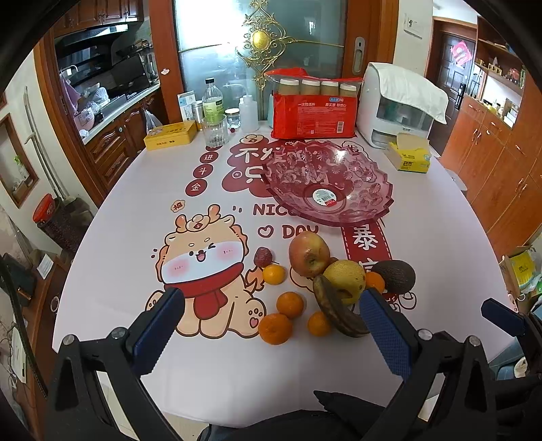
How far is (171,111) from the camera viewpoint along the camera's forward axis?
669 millimetres

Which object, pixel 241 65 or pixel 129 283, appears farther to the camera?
pixel 241 65

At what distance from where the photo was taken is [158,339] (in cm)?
7.5

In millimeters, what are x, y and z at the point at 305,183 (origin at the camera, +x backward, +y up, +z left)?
(-481, 110, -84)

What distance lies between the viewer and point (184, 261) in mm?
357

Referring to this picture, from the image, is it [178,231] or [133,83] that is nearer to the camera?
[178,231]

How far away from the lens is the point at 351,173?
0.47 m

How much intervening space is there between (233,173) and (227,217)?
152mm

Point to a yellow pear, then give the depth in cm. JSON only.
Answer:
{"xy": [346, 281], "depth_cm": 26.2}

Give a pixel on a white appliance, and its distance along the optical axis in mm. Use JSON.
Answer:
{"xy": [396, 109], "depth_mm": 483}

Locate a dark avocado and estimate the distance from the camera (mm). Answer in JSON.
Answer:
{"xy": [396, 275], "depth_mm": 282}

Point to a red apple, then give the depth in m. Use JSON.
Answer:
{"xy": [309, 253], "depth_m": 0.296}

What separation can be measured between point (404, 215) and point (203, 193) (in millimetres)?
483

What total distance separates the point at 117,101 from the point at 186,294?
1762mm

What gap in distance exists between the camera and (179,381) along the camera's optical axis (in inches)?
8.97

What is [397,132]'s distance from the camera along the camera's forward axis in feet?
1.72

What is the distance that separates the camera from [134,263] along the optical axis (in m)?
0.35

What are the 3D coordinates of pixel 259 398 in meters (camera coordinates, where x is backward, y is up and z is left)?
(-0.220, -0.232, 0.013)

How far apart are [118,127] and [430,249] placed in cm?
193.3

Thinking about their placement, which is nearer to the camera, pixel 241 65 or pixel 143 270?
pixel 143 270

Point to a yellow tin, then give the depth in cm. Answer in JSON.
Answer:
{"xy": [171, 135], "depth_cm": 59.7}

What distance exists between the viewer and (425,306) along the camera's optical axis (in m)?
0.29

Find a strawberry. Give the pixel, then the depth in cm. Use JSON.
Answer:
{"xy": [263, 257], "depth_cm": 33.3}
